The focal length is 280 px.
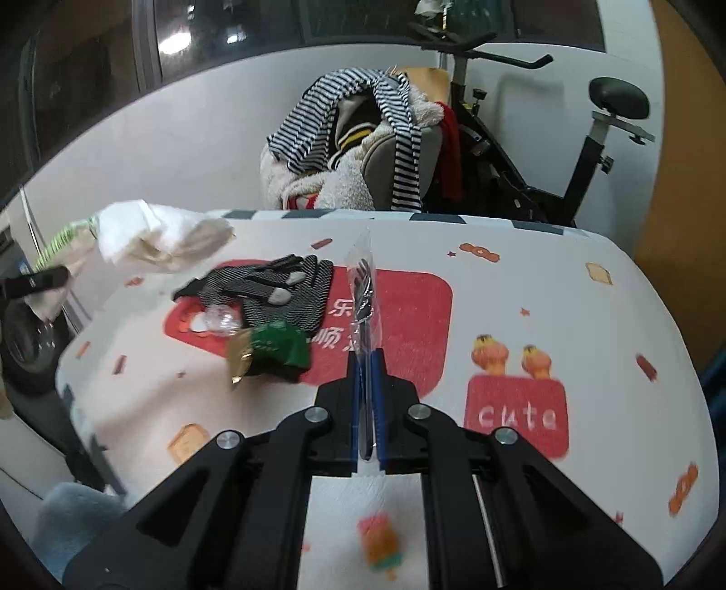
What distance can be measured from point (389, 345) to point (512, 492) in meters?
0.220

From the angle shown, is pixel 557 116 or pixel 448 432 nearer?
pixel 448 432

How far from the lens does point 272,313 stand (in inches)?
12.13

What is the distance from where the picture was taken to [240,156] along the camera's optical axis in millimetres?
946

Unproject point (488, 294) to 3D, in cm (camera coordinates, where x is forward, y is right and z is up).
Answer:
(29.7, 14.3, -0.5)

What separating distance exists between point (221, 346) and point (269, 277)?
0.110 m

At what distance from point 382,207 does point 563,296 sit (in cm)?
48.8

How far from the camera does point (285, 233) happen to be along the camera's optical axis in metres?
0.487

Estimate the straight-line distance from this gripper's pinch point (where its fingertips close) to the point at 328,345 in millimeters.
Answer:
150

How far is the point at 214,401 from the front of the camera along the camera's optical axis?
0.750ft

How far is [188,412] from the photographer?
0.718ft

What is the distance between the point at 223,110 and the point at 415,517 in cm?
122.1

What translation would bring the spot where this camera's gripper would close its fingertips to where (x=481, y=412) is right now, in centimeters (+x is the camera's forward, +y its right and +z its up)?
(6.5, 9.3, -6.0)

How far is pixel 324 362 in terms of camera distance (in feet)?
0.844

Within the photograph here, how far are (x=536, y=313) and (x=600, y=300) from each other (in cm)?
11.0

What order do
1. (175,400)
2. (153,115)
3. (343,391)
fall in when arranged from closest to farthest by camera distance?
1. (343,391)
2. (175,400)
3. (153,115)

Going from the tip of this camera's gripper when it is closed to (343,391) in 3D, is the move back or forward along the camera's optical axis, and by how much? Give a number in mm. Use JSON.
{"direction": "back", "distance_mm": 40}

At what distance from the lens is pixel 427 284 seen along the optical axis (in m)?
0.326

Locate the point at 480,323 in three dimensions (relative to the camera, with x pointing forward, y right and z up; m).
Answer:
(0.267, 0.119, -0.034)

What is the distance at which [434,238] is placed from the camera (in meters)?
0.405

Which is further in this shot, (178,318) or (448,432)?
(178,318)

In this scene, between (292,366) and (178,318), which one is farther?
(178,318)

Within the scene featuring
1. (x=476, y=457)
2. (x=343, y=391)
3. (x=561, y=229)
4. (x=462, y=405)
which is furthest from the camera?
(x=561, y=229)

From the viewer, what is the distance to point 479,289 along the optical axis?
1.002 ft

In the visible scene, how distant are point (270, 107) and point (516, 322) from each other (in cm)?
112.4

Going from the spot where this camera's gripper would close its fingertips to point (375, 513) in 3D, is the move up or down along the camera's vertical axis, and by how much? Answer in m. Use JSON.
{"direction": "down", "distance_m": 0.115}

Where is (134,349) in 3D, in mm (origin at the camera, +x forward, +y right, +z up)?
(293, -329, -84)
